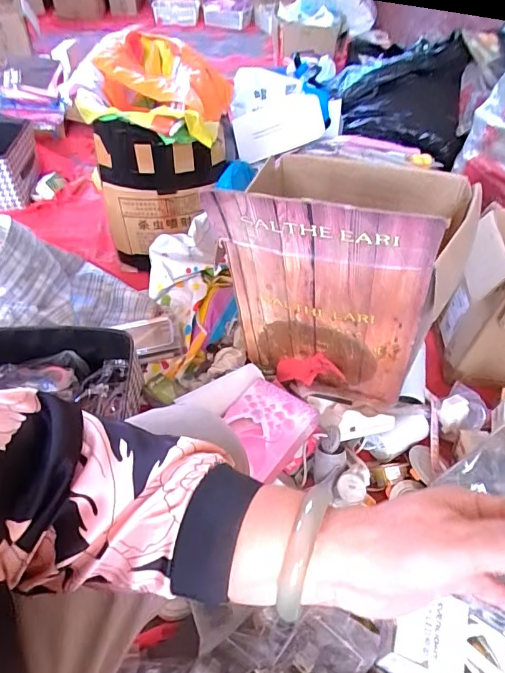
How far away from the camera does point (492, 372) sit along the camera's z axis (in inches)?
37.59

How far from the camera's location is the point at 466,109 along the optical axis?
1.364 m

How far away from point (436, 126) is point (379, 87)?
0.217 metres

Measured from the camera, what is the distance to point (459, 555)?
219 millimetres

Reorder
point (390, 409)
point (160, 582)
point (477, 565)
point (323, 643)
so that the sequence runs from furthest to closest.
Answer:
point (390, 409) > point (323, 643) > point (160, 582) > point (477, 565)

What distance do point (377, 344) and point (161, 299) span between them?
0.563 metres

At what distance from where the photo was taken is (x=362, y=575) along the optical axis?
0.232m

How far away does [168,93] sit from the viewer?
1101 mm

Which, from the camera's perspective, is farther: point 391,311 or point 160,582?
point 391,311

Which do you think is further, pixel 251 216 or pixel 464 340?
pixel 464 340

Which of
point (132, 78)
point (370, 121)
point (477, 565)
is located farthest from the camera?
point (370, 121)

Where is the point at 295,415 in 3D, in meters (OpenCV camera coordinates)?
(0.075, 0.138, 0.782)

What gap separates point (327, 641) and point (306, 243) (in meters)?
0.515

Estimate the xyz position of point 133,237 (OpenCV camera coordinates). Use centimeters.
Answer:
(-30.6, -25.2, 115.6)

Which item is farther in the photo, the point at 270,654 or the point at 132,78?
the point at 132,78

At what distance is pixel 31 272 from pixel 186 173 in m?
0.407

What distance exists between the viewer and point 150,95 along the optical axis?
1.164 meters

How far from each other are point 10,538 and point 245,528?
130 mm

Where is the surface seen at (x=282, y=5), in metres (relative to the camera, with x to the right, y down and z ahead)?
(0.129, -1.435, 1.988)

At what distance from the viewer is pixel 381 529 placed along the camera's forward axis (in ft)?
0.773

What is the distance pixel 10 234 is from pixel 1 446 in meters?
0.881

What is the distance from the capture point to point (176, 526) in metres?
0.259

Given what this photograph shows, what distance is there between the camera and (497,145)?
43.55 inches
